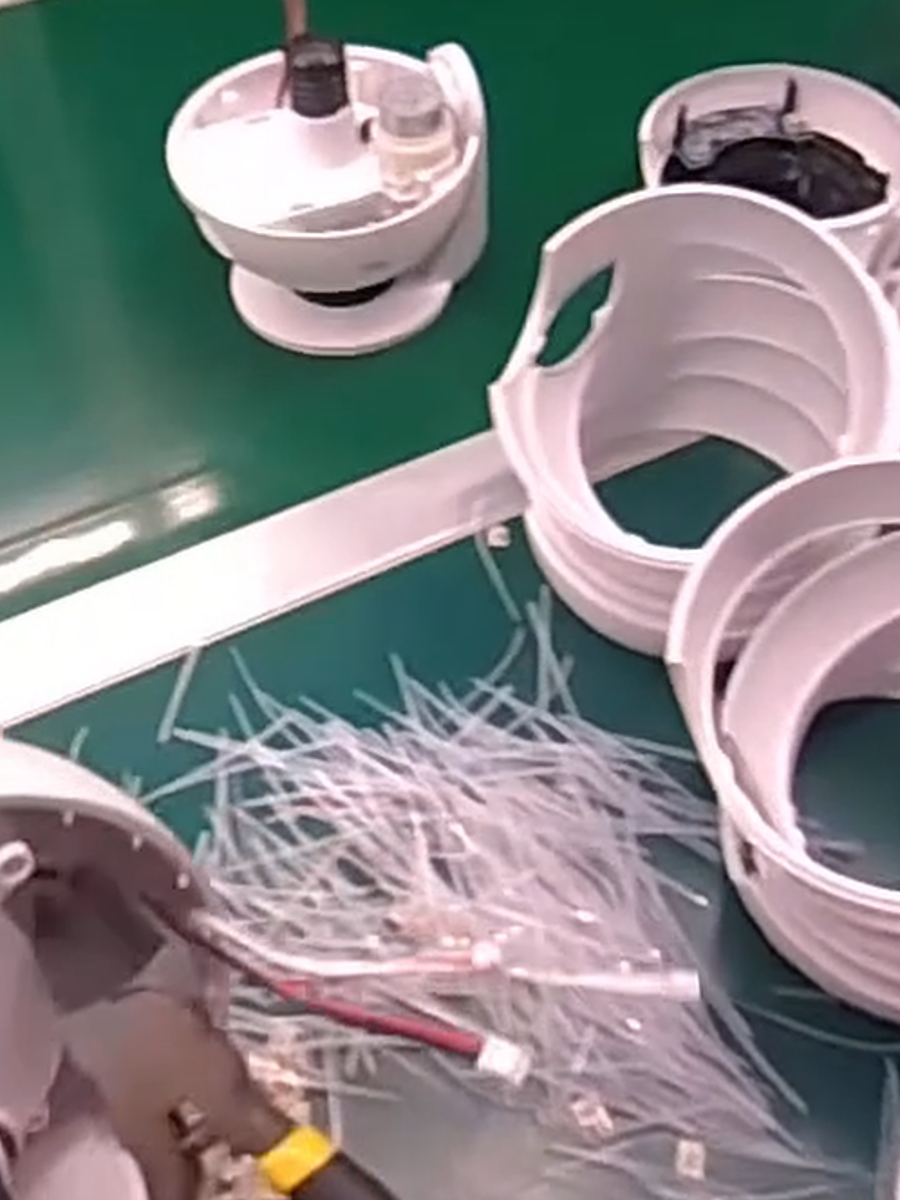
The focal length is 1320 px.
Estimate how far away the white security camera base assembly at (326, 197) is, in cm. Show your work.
Edges: (168, 177), (488, 177)
Physical size: about 12.9 cm
Size in the image = 488 - 168 = 320 px
Depth = focal length * physical size / size in the image = 1320 * 12.9 / 320 = 53.2 cm
